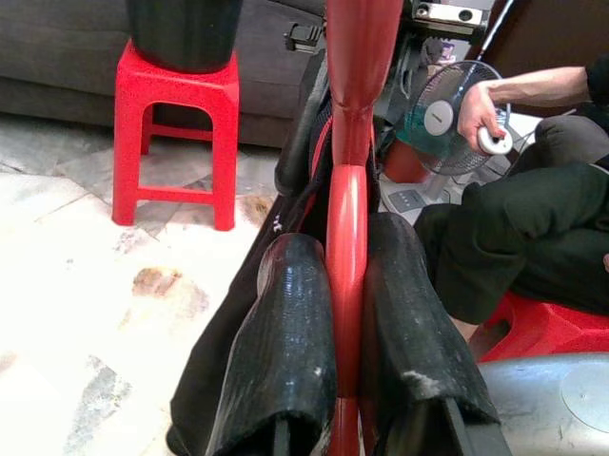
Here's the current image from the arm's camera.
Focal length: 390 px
Along the depth axis, pixel [49, 193] lies beyond pixel [326, 302] by nine hundred eighty-one millimetres.
The vector from pixel [356, 367] to pixel [99, 306] has a length of nine hundred sixty-one millimetres.
Comparing how far pixel [99, 306] and pixel [219, 245] are from the camera, the farther is pixel [219, 245].
Of pixel [356, 367] and pixel [429, 208], the one with the larger depth is pixel [429, 208].
In this image, the depth of pixel [482, 256] is roughly six hundred fifteen millimetres.
The vector from pixel [429, 208] to pixel [482, 256] has a length of one hundred twenty-six millimetres.
